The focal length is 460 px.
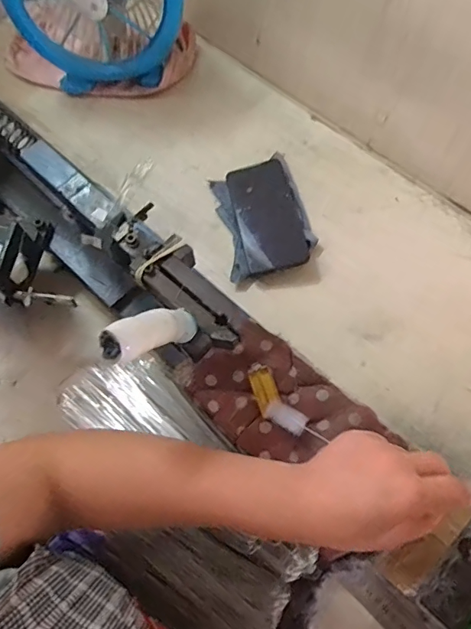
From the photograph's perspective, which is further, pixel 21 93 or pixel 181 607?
pixel 21 93

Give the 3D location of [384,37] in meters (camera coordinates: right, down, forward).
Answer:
(0.170, -0.316, 0.524)

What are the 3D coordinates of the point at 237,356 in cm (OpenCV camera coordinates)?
(0.2, 4.4, 47.8)

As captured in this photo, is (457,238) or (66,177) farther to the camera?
(457,238)

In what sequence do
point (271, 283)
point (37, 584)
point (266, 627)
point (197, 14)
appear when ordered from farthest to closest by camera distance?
point (197, 14) > point (271, 283) > point (266, 627) > point (37, 584)

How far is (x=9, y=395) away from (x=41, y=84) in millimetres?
524

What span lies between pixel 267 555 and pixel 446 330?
327 millimetres

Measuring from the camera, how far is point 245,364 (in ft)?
1.569

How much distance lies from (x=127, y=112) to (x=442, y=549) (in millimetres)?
685

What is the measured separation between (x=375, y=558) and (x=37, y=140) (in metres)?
0.519

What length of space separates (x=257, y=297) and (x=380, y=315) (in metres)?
0.152

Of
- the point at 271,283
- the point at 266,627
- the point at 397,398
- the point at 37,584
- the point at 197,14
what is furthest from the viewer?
the point at 197,14

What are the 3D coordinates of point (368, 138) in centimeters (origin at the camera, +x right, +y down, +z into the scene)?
(18.5, -24.5, 64.0)

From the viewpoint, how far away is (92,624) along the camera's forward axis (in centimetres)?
27.3

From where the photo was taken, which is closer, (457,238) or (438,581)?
(438,581)

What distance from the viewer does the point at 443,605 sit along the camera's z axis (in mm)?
404

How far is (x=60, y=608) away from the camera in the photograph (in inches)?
10.54

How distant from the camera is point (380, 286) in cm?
57.2

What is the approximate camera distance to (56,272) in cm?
59.6

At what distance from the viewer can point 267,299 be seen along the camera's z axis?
1.880ft

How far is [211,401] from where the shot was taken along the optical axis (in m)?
0.473

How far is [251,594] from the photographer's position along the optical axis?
416mm

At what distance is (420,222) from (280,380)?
0.303 m
